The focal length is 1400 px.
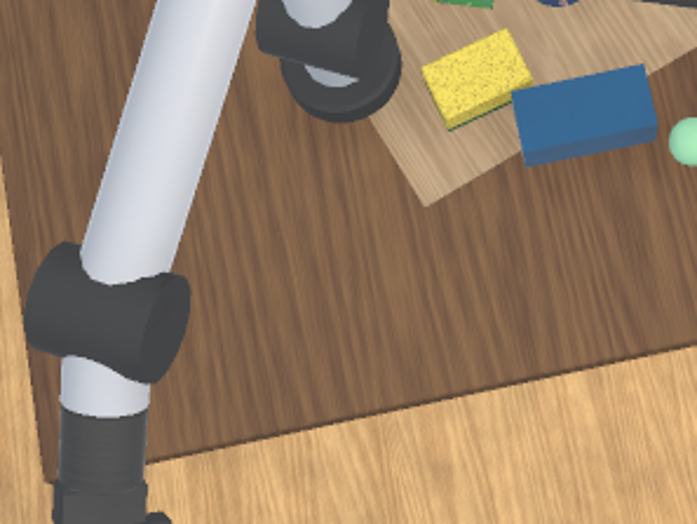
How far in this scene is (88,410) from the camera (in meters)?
1.031

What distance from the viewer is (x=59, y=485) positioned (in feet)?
3.493

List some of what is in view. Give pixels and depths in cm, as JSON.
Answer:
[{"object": "block", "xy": [585, 116], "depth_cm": 123.9}]

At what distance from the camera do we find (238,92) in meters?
1.348

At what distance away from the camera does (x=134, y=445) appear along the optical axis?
3.448 feet

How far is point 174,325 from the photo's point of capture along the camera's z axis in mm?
1050
